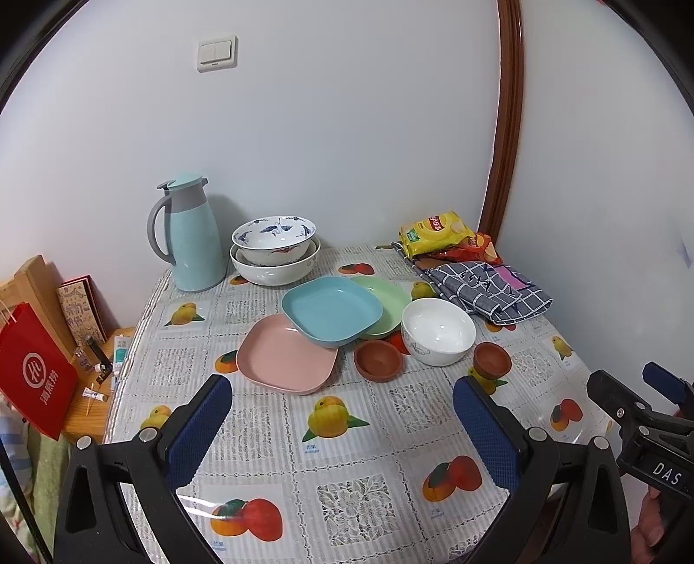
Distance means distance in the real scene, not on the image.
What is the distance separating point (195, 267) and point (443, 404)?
0.52m

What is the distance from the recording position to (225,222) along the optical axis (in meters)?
0.59

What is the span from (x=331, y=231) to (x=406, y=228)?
19.6cm

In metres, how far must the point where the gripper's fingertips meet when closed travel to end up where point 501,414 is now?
0.08

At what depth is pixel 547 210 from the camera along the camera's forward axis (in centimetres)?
54.6

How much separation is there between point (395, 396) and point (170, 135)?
2.269 ft

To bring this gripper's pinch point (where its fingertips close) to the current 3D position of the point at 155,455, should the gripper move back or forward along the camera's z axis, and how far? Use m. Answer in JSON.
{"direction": "back", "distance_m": 0.075}

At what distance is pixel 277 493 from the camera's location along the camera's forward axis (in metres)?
0.23

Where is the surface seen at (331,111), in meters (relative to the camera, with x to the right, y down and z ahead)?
(-0.025, -0.440, 0.500)

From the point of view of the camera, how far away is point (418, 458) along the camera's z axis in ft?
0.90

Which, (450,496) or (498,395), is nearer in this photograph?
(450,496)

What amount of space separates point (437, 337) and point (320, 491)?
0.31m

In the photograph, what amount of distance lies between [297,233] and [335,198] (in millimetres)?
139

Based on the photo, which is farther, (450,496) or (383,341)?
(383,341)

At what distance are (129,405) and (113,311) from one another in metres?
0.52

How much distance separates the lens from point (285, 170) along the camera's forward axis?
0.56 m

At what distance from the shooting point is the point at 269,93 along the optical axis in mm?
438

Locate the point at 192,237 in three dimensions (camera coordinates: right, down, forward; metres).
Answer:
(-0.295, -0.128, 0.454)

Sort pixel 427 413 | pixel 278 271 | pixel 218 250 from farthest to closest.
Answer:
1. pixel 218 250
2. pixel 278 271
3. pixel 427 413

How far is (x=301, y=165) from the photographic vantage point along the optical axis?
563 millimetres

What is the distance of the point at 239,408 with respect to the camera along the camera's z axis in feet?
1.05

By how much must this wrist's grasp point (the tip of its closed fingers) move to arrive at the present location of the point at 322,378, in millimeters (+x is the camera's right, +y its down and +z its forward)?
(-28, 70, 226)

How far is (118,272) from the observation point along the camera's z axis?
21.63 inches

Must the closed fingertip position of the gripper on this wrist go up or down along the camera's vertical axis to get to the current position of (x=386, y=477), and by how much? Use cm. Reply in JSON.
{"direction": "down", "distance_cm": 16.6}

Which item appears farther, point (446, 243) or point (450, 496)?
point (446, 243)

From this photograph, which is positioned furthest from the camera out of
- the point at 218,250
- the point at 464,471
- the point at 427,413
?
the point at 218,250

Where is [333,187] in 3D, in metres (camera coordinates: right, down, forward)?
(-0.022, -0.283, 0.615)
